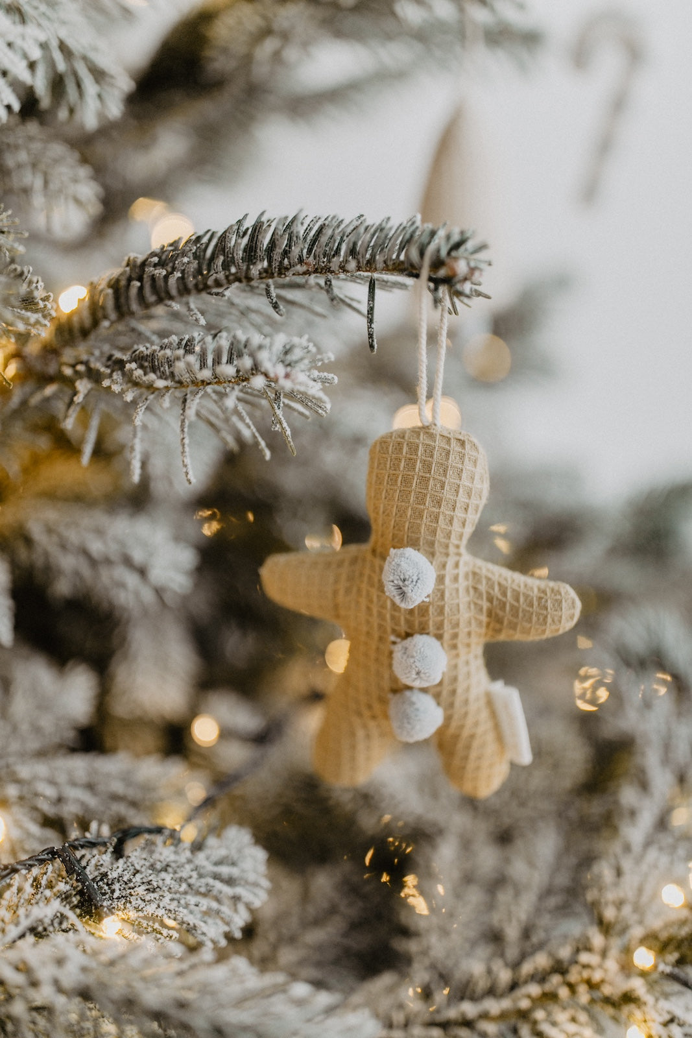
Question: What's the grasp width for the gingerbread man ornament seen at (422, 619)?
A: 3.0 centimetres
B: 4.5 centimetres
C: 10.4 centimetres
D: 6.9 centimetres
Answer: C

Question: What's the grasp width for the white hanging string loop seen at (425, 346) in centimetres?
Answer: 0.8 centimetres

Question: Give me the range from the camera to the frosted pine branch seen at (278, 266).
A: 11.2 centimetres
B: 18.9 centimetres
Answer: B

Question: How far back from the lens is the white hanging string loop seen at (425, 346)?
A: 21.4 centimetres
B: 33.5 centimetres
C: 52.3 centimetres
D: 13.7 centimetres
Answer: A

Question: Taking depth into account, what's the distance between the gingerbread man ornament seen at (422, 619) and the white hanging string loop seen at (425, 346)?
A: 14.6 centimetres
B: 8.7 centimetres
C: 41.1 centimetres
D: 24.5 centimetres
Answer: B

Question: How far does the gingerbread man ornament seen at (422, 619) lie from the point of view of this shot?
A: 14.3 centimetres
B: 23.5 centimetres
Answer: B

Question: What is the true length of the white hanging string loop seen at (425, 346), not its size in pixels?
A: 5.6 centimetres
B: 27.1 centimetres
C: 12.3 centimetres
D: 2.6 centimetres
Answer: A

